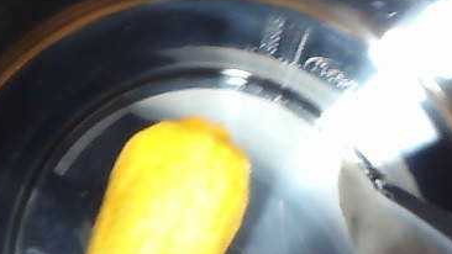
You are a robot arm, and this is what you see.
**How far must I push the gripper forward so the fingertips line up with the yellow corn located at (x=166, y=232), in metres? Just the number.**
0.008

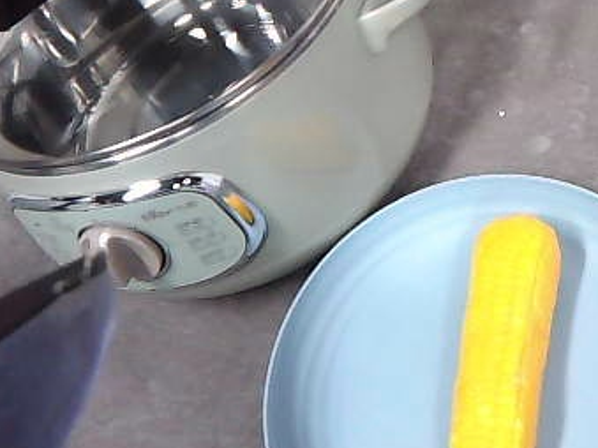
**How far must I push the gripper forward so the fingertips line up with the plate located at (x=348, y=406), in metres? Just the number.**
0.185

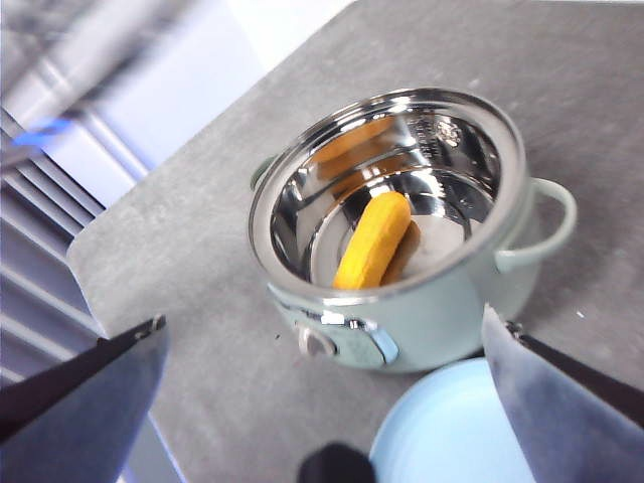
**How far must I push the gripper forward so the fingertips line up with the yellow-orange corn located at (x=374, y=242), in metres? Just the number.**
0.267

